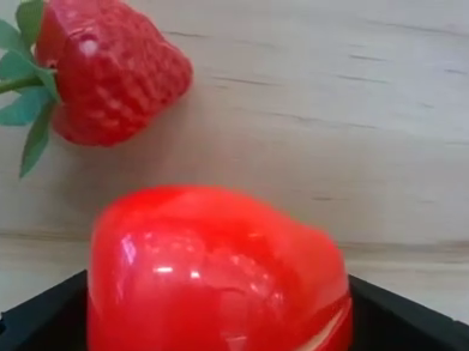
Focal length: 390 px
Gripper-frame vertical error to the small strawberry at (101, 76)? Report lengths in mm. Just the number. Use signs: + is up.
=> 56
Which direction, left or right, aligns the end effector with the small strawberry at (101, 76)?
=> left
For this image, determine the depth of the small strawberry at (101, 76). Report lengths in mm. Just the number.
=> 74
